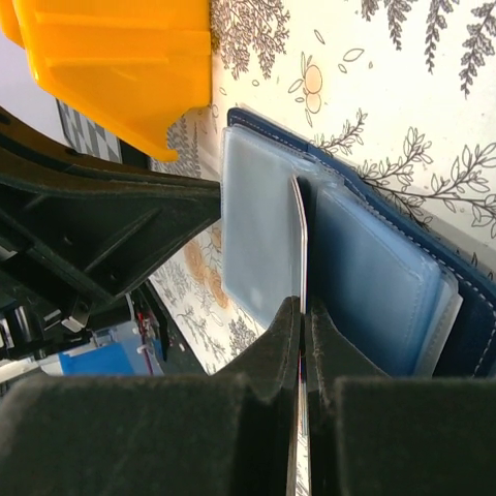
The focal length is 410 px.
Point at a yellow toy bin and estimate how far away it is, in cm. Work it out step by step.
Pixel: (127, 62)
Opposite edges: (36, 80), (210, 80)
Apparent size = 210 − 36 = 174 px
True size ≈ 7.7 cm
Distance = focal length × true size / apparent size = 410 × 7.7 / 174 = 18.1 cm
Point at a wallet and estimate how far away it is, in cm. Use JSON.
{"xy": [311, 233], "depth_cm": 15.3}
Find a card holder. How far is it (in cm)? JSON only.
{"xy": [471, 348], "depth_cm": 11.1}
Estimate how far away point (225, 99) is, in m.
0.201
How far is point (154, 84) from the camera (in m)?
0.185
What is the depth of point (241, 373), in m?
0.079
